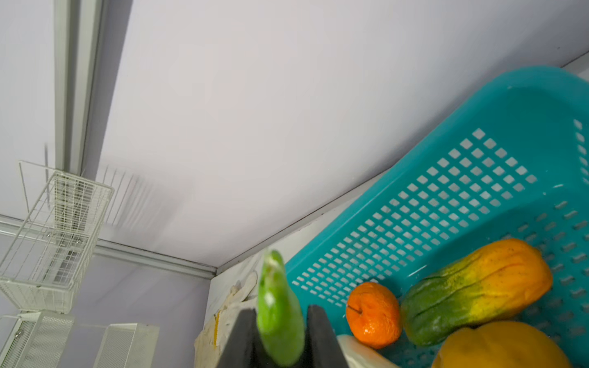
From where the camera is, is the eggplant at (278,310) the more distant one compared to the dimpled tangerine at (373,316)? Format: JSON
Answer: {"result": false}
